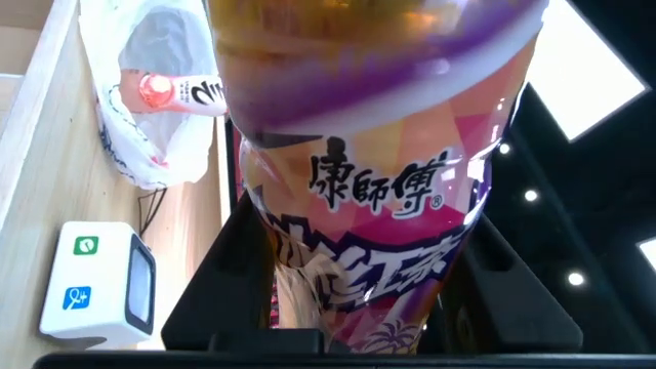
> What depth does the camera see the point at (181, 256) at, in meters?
0.726 m from the camera.
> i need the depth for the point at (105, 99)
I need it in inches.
Roughly 15.5 in from the viewpoint.
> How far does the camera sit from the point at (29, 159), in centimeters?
It's 26.3 cm away.
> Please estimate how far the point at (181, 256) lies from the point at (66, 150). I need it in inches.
Looks like 17.6 in.
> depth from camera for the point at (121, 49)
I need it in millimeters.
Looks like 425 mm.
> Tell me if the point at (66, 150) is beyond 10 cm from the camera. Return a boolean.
true
